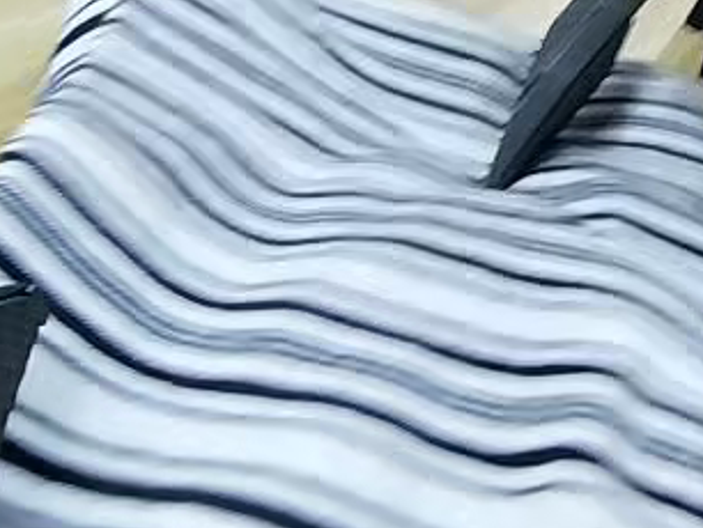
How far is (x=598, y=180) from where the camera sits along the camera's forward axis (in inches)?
7.10

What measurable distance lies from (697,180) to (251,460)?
0.14m

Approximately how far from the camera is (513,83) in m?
0.20

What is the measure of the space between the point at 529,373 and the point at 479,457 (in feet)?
0.07

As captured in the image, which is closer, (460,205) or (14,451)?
(14,451)

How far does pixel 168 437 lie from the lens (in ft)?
0.40

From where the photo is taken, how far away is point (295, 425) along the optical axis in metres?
0.12

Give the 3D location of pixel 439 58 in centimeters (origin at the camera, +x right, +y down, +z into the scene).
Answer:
(2.7, -6.1, 20.7)

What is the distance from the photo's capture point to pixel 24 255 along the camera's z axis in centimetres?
13.6

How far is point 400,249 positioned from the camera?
15.6 cm

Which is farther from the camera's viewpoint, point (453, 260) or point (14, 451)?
point (453, 260)

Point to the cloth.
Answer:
[345, 370]

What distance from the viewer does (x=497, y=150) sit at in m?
0.19

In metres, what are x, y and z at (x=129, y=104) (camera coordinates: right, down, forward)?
(-0.050, -0.036, 0.164)

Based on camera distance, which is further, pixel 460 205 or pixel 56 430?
pixel 460 205

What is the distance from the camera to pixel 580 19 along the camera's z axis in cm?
18.2

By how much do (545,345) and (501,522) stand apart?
0.04 meters

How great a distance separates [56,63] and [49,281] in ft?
0.22
